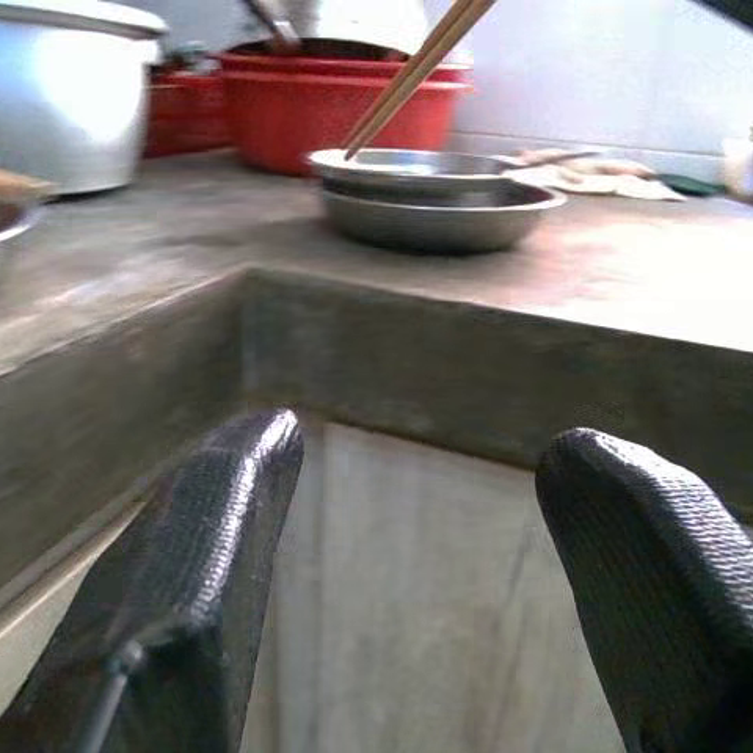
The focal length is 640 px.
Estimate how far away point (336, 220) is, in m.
0.394
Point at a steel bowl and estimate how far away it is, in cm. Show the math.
Position in the image: (504, 223)
Edge pixels: (332, 223), (540, 219)
Apparent size = √((540 − 332)² + (223 − 219)²) = 208 px
Actual size ≈ 12.5 cm
Depth = focal length × actual size / apparent size = 640 × 12.5 / 208 = 38.5 cm
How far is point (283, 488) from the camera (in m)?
0.090
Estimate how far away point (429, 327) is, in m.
0.311
